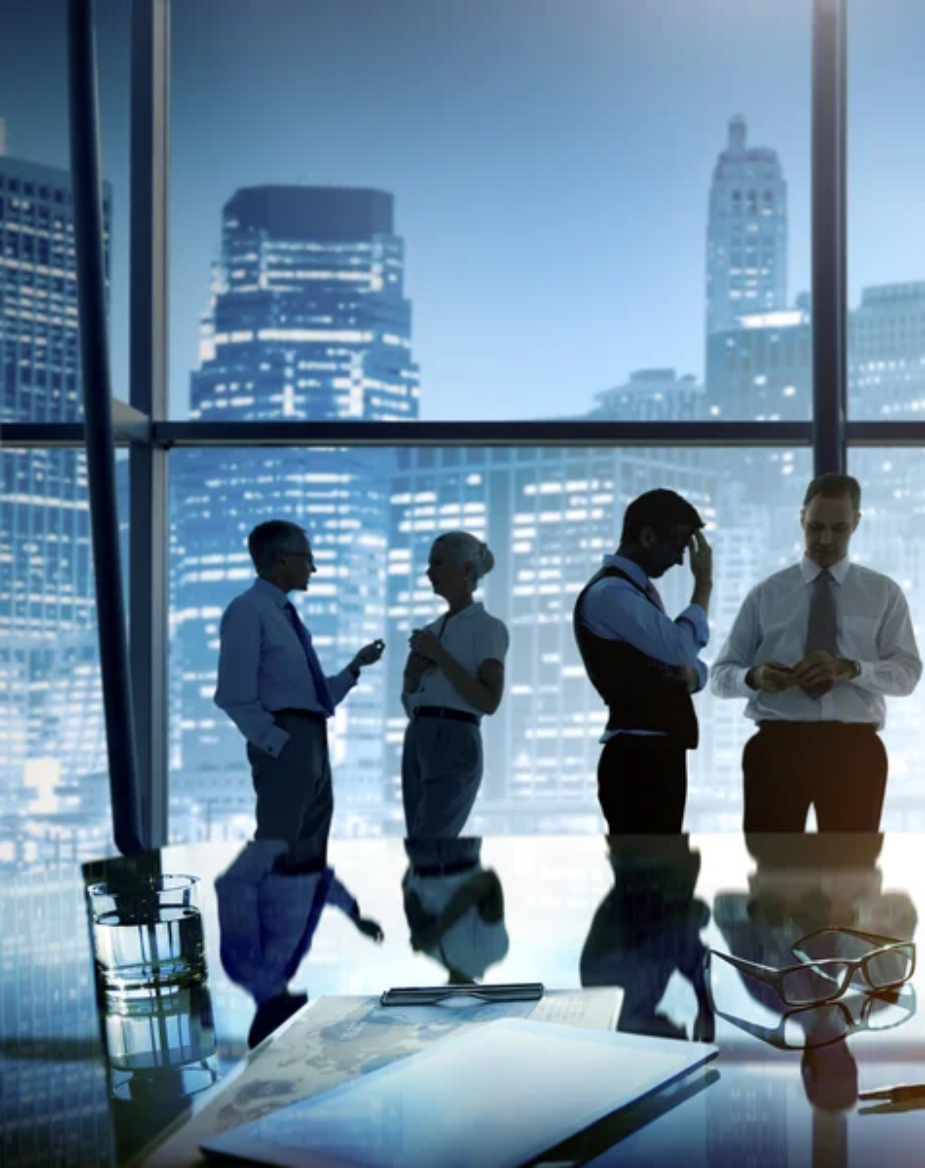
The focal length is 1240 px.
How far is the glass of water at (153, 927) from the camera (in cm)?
97.4
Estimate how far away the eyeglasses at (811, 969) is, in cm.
96.5
